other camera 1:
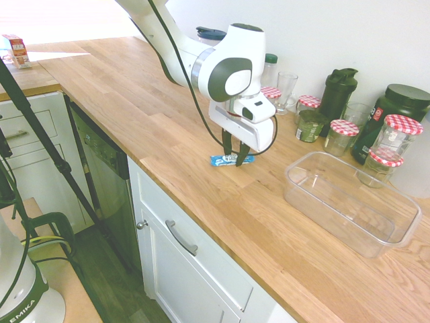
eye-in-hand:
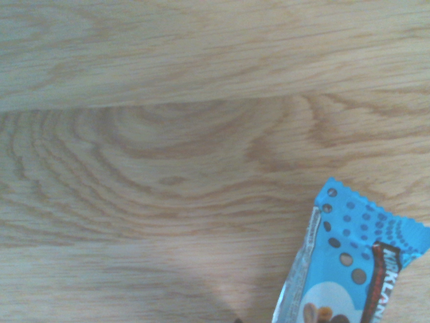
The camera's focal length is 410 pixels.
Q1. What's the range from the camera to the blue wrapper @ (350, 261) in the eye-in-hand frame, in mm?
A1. 131

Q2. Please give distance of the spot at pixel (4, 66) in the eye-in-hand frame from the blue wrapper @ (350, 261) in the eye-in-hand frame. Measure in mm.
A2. 144

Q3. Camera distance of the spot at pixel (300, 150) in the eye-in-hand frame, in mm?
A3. 154

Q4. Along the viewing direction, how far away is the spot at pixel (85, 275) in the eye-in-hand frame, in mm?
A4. 149

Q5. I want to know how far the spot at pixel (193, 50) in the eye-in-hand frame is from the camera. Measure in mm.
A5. 159

